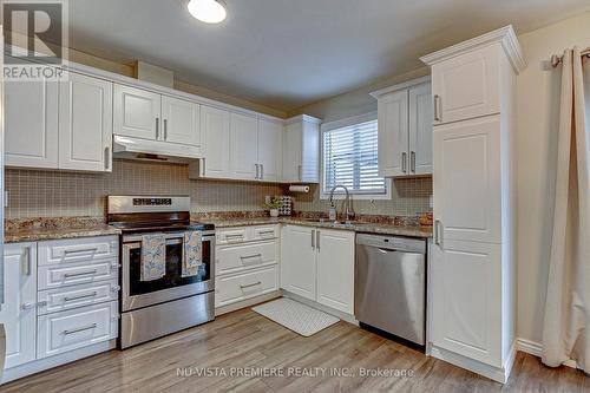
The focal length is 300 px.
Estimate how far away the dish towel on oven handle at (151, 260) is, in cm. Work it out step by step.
Opposite edges: (153, 233), (152, 280)
True span ≈ 38.8 cm
Span in the image = √((153 - 152)² + (280 - 233)²) = 47 px
Depth = focal length · true span / span in the image = 300 · 38.8 / 47 = 247.7 cm
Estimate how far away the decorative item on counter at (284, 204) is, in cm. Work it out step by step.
Opposite edges: (285, 195), (285, 216)
True span ≈ 29.7 cm
Span in the image = 216 - 195 = 21 px
Depth = focal length · true span / span in the image = 300 · 29.7 / 21 = 424.3 cm
